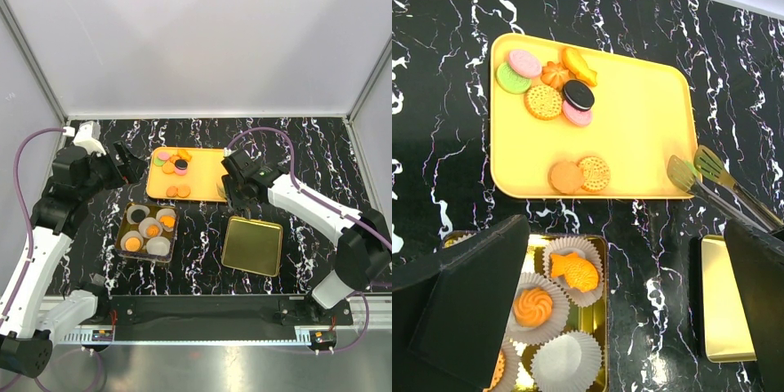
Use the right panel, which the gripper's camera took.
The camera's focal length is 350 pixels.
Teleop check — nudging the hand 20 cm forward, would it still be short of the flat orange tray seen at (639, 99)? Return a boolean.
true

